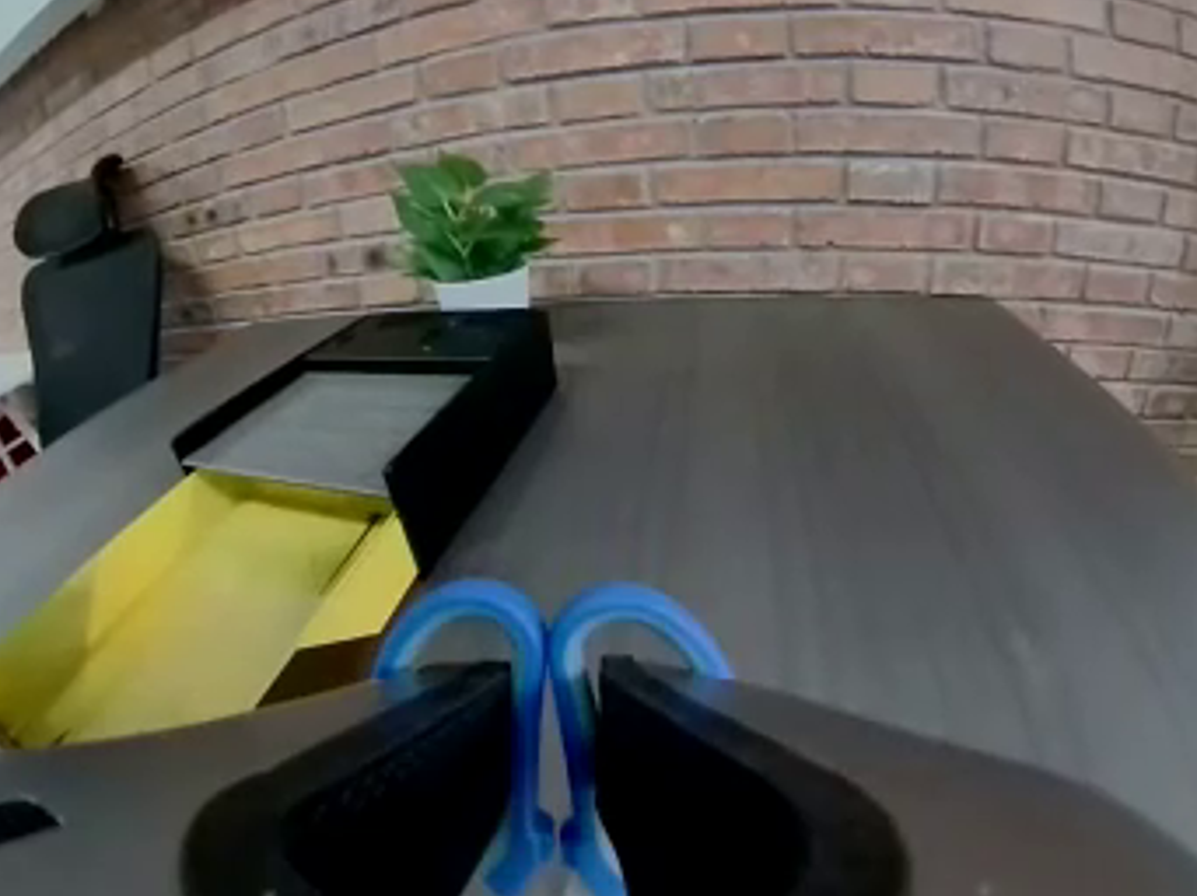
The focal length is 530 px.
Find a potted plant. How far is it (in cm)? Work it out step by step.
Pixel: (474, 232)
Endpoints: (404, 232), (540, 232)
Size in the image = 540 - 404 = 136 px
Physical size ~ 13.6 cm
Distance from the camera = focal length * physical size / size in the image = 530 * 13.6 / 136 = 53.0 cm
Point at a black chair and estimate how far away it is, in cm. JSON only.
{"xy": [92, 327], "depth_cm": 84.2}
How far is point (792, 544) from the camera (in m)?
0.288
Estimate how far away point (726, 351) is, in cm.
52.9
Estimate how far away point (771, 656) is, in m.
0.226
